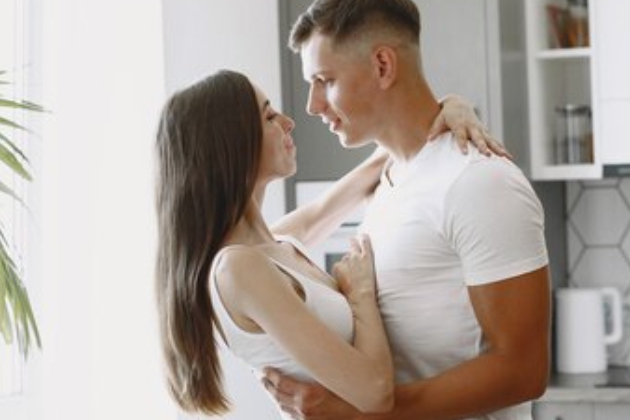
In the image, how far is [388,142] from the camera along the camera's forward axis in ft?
7.95

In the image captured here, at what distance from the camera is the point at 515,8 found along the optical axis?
4.02 meters

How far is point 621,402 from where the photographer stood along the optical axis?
3761 millimetres

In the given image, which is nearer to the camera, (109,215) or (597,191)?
(109,215)

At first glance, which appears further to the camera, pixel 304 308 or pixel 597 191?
pixel 597 191

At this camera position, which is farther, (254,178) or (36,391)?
(36,391)

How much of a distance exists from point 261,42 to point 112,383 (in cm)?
103

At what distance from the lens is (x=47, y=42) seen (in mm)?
3729

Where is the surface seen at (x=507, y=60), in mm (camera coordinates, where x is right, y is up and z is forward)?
(526, 406, 3928)

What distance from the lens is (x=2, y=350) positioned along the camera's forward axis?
366 cm

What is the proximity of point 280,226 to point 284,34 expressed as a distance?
148cm

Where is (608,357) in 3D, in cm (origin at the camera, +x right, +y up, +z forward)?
(88, -44, 427)

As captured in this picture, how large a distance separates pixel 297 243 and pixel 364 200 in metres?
0.25

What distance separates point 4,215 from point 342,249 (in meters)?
0.93

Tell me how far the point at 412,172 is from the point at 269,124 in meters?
0.26

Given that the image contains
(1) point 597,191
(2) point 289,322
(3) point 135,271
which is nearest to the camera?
(2) point 289,322

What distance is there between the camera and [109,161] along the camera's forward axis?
367 centimetres

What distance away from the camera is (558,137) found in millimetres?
4157

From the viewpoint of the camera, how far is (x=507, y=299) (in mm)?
2161

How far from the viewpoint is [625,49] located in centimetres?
398

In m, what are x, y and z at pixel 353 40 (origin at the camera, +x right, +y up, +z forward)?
(0.06, 0.28, 2.37)

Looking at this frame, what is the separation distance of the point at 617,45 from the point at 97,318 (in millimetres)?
1600

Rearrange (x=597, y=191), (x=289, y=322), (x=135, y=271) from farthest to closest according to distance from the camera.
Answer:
(x=597, y=191)
(x=135, y=271)
(x=289, y=322)
